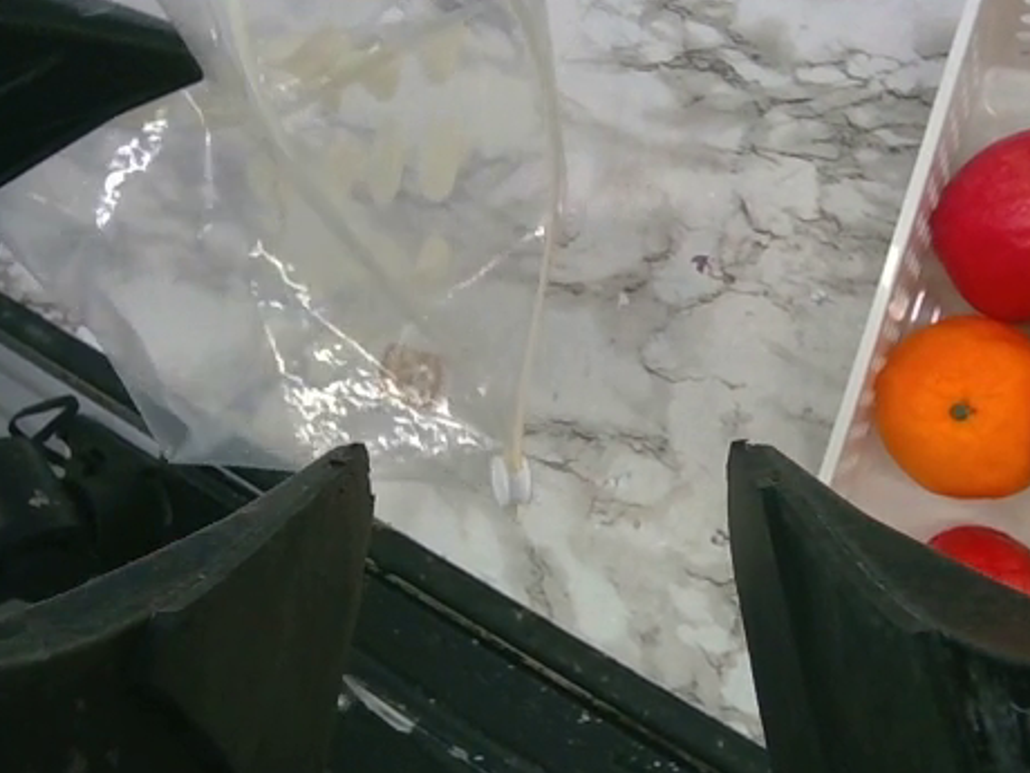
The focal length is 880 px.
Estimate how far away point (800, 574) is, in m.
0.10
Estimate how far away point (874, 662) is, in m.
0.07
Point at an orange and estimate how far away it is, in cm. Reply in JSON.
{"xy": [961, 388], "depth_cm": 33.8}
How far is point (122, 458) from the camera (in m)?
0.58
